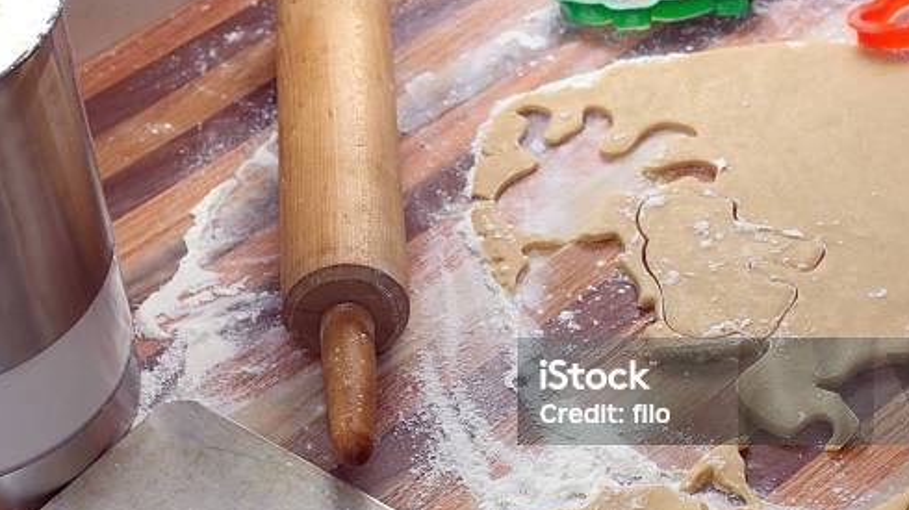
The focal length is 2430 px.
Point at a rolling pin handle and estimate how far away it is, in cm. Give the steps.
Pixel: (349, 381)
Opposite edges: (345, 303), (355, 464)
Size in the image = √((355 − 345)² + (464 − 303)²) = 161 px
Actual size ≈ 6.1 cm
Depth = focal length × actual size ÷ size in the image = 2430 × 6.1 ÷ 161 = 92.1 cm
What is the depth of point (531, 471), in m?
0.923
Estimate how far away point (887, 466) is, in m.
0.914
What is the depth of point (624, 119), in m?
1.056
